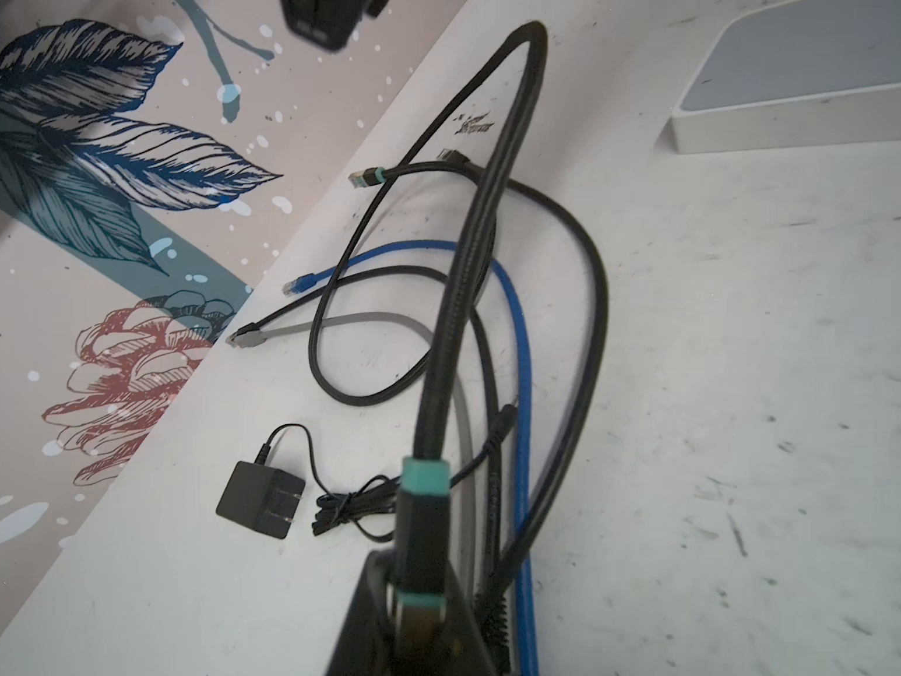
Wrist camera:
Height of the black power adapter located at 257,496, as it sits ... 26 mm
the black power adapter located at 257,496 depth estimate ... 242 mm
